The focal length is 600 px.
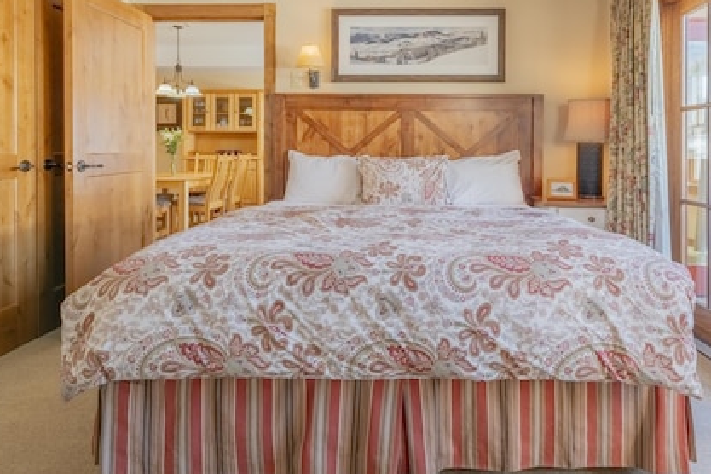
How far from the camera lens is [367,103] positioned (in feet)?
13.9

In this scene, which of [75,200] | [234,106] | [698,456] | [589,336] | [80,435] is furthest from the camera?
[234,106]

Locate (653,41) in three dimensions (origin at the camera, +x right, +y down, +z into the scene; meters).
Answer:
(1.67, -1.09, 3.17)

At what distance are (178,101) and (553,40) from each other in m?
6.73

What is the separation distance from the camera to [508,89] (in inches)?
164

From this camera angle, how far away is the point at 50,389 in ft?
9.14

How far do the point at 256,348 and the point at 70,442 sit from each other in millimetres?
1002

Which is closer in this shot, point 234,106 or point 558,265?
point 558,265

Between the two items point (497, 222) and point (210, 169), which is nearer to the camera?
point (497, 222)

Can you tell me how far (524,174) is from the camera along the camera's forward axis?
4.17 metres

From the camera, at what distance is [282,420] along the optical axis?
182 centimetres

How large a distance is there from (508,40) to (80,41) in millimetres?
2707

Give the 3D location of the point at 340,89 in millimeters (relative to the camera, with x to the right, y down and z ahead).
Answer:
(-99, -1062, 4310)

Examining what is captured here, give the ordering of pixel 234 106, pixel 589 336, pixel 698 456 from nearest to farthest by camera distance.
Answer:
1. pixel 589 336
2. pixel 698 456
3. pixel 234 106

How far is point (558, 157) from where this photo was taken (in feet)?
13.7

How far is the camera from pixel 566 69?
162 inches

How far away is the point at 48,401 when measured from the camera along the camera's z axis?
8.67ft

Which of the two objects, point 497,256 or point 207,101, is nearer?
point 497,256

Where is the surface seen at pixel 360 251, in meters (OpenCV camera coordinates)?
(0.02, 0.04, 1.79)

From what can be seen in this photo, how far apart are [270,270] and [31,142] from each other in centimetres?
240

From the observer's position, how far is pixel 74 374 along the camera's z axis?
5.69 ft

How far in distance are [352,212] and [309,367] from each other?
1.28 metres

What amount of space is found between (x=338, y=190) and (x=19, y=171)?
1.73 meters
